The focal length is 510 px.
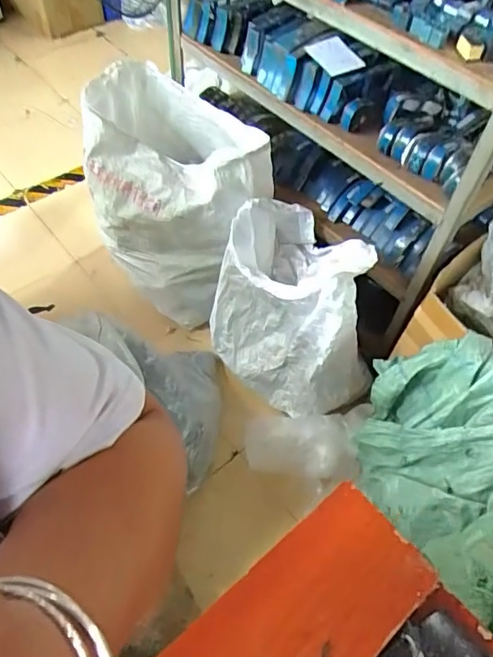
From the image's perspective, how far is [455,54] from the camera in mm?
935

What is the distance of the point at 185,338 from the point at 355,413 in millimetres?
599

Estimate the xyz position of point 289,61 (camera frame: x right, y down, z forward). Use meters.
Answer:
(0.097, -0.611, 1.168)

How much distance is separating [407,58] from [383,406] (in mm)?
759

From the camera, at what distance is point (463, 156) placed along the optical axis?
1141 mm

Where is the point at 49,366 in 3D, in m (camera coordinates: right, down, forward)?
(-0.099, 0.019, 0.256)

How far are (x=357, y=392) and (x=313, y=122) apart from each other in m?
0.783

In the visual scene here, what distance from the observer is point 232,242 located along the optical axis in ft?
4.356

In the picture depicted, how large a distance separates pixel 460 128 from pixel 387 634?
121.2cm

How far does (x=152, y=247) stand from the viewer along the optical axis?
5.041 feet

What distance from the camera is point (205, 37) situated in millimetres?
1369

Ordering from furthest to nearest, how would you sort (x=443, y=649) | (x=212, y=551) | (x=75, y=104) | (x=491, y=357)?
(x=75, y=104) → (x=212, y=551) → (x=491, y=357) → (x=443, y=649)

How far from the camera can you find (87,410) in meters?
0.263

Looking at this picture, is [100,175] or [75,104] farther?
[75,104]

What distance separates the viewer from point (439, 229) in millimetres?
1177

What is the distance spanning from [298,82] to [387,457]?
935 mm

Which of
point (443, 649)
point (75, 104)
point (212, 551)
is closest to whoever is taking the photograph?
point (443, 649)

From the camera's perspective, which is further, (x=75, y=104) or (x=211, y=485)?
(x=75, y=104)

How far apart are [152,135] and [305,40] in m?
0.518

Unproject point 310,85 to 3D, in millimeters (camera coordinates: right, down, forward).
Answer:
(152, -581, 1223)

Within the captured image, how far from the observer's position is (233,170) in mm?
1308

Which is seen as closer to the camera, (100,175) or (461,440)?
(461,440)

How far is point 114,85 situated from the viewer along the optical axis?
141.1 centimetres
